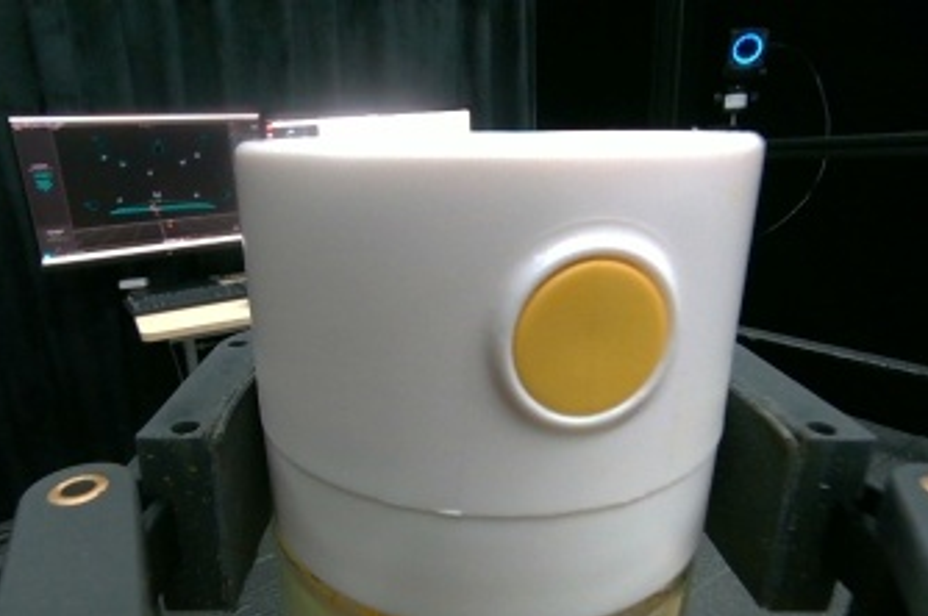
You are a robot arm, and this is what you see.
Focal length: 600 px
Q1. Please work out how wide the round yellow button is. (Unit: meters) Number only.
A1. 0.014

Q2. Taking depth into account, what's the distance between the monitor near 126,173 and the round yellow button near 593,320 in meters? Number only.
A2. 1.577

